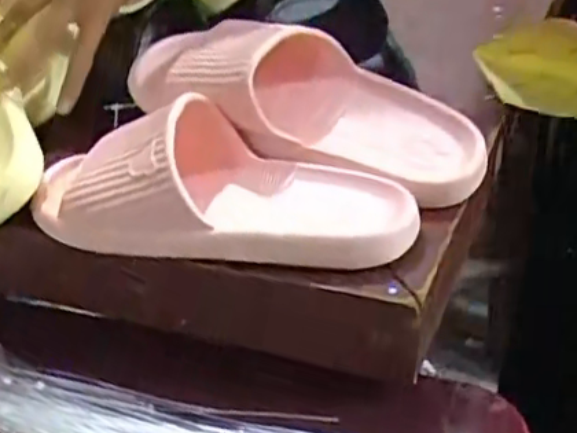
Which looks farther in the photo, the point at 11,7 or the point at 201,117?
the point at 11,7

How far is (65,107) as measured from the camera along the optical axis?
0.602 meters

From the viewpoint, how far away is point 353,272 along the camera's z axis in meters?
0.461

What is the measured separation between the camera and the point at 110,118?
58.0cm

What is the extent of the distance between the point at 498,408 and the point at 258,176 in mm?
218

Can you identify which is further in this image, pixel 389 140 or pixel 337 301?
pixel 389 140

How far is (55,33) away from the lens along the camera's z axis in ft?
2.096

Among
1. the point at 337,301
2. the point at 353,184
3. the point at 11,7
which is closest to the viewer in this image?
the point at 337,301

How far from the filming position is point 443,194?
50.8 centimetres

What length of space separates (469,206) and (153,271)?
20.6 cm

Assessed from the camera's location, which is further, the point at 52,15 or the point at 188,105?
the point at 52,15

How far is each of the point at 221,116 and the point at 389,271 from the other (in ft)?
0.517

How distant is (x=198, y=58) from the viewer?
1.763 ft

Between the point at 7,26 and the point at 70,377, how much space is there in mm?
292

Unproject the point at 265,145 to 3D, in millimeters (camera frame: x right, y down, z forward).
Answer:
(-15, -48, 532)

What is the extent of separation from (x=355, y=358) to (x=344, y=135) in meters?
0.179

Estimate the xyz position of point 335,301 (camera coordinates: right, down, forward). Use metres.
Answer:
(0.028, 0.050, 0.453)

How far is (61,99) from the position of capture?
609mm

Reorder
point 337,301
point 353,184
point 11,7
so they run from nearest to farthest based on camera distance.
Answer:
1. point 337,301
2. point 353,184
3. point 11,7

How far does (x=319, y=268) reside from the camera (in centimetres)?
46.3

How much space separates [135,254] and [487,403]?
23.2cm

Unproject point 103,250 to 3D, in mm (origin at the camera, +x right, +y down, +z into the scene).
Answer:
(-115, 21, 491)

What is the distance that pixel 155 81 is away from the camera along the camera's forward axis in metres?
0.570
